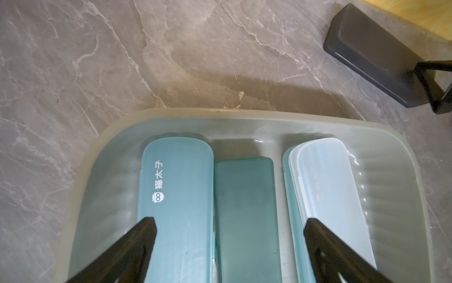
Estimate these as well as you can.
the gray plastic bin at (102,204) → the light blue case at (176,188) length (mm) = 62
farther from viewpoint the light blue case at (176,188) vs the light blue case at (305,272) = light blue case at (305,272)
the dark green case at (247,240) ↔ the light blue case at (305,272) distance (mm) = 89
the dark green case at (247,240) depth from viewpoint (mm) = 172
